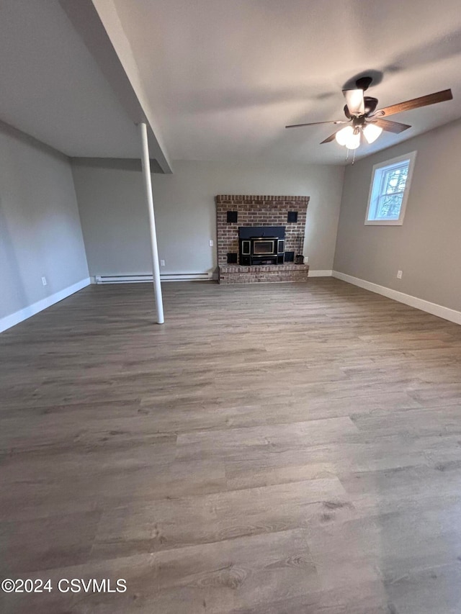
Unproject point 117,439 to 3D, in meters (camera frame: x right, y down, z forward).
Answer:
(-0.68, 0.80, 1.42)

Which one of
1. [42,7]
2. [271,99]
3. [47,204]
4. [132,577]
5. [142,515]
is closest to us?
[132,577]

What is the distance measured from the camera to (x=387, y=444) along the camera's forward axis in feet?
4.54

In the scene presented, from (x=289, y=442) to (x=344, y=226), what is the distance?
5280 mm

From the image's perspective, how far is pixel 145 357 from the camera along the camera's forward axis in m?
2.32

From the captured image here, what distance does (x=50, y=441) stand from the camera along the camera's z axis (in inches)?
55.4

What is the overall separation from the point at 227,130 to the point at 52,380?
3.73 meters

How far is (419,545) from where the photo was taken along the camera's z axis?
932 mm

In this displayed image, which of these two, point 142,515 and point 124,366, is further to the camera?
point 124,366

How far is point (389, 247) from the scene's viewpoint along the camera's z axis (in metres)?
4.14

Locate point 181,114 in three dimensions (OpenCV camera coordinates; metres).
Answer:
(-0.60, -2.36, 2.87)

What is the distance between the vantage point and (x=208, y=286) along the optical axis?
499cm

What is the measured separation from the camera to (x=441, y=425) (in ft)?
4.96

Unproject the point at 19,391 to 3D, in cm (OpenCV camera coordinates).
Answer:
(-165, 66, 184)

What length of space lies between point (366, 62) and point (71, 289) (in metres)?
5.24

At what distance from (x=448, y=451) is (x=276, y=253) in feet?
15.1

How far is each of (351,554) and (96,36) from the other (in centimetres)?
300

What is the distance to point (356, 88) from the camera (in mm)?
2316

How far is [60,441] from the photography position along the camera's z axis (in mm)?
1408

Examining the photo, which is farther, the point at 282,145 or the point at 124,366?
the point at 282,145

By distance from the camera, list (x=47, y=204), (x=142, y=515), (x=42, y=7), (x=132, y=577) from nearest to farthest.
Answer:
1. (x=132, y=577)
2. (x=142, y=515)
3. (x=42, y=7)
4. (x=47, y=204)

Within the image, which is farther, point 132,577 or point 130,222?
point 130,222

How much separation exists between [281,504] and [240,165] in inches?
221
